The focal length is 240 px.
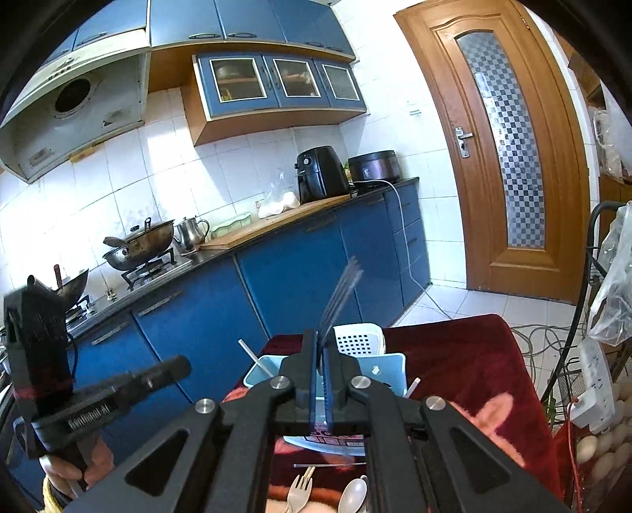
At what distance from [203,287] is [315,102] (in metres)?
1.121

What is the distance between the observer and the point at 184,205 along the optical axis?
41.21 inches

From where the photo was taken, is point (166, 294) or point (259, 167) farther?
point (259, 167)

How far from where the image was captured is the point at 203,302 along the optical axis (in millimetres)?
696

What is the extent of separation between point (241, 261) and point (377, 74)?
1.487 m

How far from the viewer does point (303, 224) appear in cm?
90.4

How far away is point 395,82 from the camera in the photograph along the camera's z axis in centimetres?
111.6

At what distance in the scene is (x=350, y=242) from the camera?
1.075 meters

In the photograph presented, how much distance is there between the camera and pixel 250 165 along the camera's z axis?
1240mm

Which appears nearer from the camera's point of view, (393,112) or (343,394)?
(343,394)

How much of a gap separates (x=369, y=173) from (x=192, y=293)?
45.47 inches

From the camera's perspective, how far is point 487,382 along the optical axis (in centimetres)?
28.3

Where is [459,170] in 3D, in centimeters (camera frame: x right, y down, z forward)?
(82.2, -59.6, 112.6)

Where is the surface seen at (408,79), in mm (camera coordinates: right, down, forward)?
(562, -1189, 1046)

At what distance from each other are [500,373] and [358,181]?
1.321m

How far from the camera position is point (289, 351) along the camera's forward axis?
1.788ft

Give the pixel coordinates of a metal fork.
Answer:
(341, 294)

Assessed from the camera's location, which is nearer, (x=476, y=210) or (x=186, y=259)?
(x=186, y=259)
